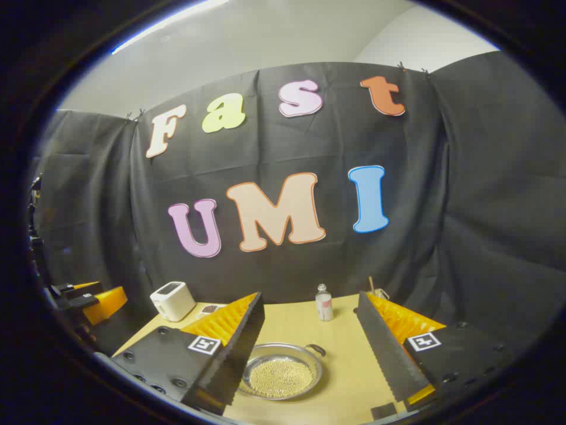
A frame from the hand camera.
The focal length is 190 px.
[request] I'd like the distance from the camera to the handle at 316,348. Measure in meters. Roughly is fine. Number only.
[reply] 0.43
[request] Is the camera closer to the spot at pixel 195,303 than to the spot at pixel 369,93?
[reply] no
[request] Please give distance of the spot at pixel 369,93 from the handle at 316,348. Measure in meters. Roughly is fine. Number only.
[reply] 1.21
